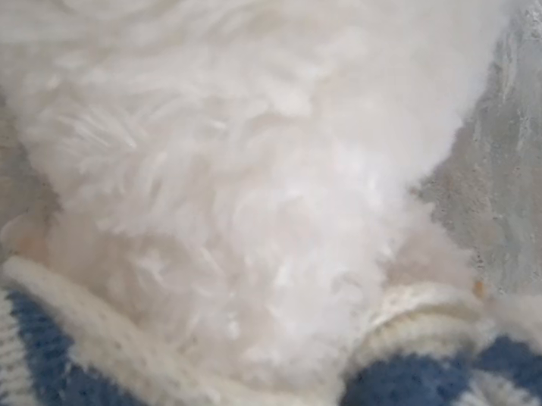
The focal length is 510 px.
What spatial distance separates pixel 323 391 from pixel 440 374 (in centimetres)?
1.9

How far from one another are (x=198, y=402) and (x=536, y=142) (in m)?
0.240

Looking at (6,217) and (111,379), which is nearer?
(111,379)

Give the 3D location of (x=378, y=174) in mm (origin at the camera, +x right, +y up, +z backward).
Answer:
(16, 4, -80)

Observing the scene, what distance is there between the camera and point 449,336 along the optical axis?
91mm

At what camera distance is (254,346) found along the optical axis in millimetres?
77

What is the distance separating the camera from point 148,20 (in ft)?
0.201

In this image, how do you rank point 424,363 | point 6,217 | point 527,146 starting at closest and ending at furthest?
1. point 424,363
2. point 6,217
3. point 527,146

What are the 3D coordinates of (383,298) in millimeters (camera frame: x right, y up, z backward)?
(19, -15, -90)

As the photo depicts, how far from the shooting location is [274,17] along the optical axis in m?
0.063

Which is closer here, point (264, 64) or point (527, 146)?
point (264, 64)

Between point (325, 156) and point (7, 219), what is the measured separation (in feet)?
0.280

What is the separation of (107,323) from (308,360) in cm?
3.2

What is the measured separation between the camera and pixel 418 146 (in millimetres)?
85

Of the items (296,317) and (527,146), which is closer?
(296,317)

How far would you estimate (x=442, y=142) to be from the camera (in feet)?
0.292

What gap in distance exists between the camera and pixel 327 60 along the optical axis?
0.068 metres

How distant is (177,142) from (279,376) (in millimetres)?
37

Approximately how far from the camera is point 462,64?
0.086 meters

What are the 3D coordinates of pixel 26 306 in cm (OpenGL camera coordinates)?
(-4.1, -1.6, -8.1)

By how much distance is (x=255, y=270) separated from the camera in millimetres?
74

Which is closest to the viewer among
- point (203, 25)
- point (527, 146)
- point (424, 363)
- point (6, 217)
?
point (203, 25)
